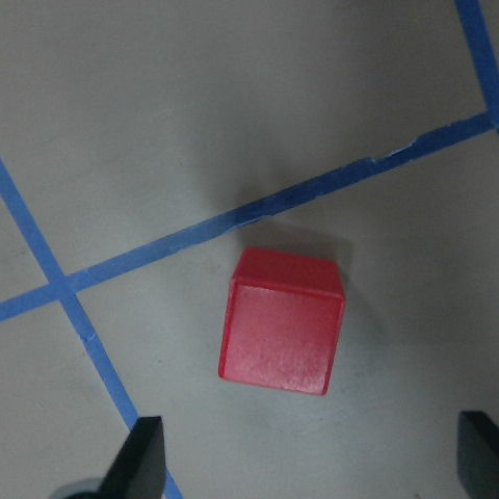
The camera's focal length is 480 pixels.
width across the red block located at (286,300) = 4.9 centimetres
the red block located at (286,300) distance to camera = 20.5 centimetres
